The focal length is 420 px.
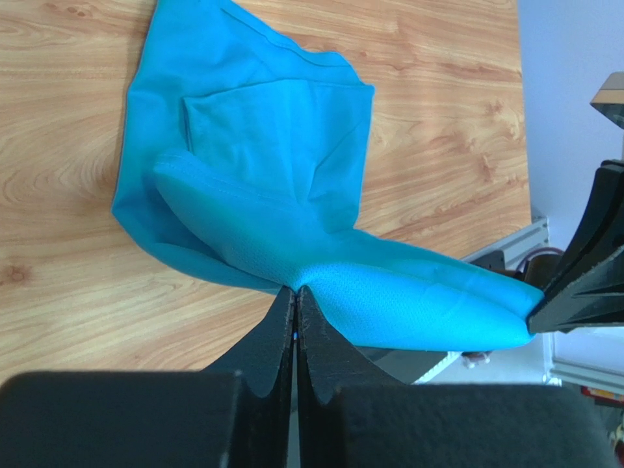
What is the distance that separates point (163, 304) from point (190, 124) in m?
0.132

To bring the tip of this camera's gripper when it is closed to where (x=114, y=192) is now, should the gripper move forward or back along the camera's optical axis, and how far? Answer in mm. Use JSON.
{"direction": "forward", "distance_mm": 128}

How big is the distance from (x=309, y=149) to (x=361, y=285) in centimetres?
23.3

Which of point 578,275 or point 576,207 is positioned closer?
point 578,275

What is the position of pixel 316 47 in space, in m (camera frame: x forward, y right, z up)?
(0.399, 0.003, 0.176)

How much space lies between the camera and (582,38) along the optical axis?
682mm

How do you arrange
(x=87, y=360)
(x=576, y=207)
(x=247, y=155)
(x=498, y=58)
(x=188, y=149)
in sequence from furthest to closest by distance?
(x=576, y=207) → (x=498, y=58) → (x=247, y=155) → (x=188, y=149) → (x=87, y=360)

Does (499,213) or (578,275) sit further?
(499,213)

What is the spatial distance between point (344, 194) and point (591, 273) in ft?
0.684

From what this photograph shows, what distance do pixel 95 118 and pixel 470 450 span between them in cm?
29.7

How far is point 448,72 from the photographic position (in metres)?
0.557

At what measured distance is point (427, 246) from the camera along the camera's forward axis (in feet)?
1.750

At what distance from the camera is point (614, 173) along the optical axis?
0.277 m

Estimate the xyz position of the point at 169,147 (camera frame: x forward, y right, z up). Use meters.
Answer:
(0.296, -0.101, 0.061)

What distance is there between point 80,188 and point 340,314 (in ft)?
0.638

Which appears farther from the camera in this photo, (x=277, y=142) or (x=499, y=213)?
(x=499, y=213)

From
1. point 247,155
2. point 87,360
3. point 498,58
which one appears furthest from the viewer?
point 498,58

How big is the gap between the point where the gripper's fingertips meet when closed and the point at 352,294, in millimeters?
31

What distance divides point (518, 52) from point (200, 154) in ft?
2.050

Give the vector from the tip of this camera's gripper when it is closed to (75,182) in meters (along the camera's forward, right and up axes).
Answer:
(0.112, -0.144, 0.053)

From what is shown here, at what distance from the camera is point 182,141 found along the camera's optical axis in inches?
11.94

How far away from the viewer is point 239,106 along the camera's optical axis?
327 mm

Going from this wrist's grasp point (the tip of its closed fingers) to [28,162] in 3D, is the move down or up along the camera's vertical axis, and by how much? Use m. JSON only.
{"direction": "up", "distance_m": 0.063}

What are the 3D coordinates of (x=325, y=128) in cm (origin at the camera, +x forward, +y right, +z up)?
(40.3, 1.3, 10.0)

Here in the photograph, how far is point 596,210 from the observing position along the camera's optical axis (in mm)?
286

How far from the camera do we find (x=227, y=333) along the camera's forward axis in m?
0.339

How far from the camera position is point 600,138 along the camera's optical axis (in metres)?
0.707
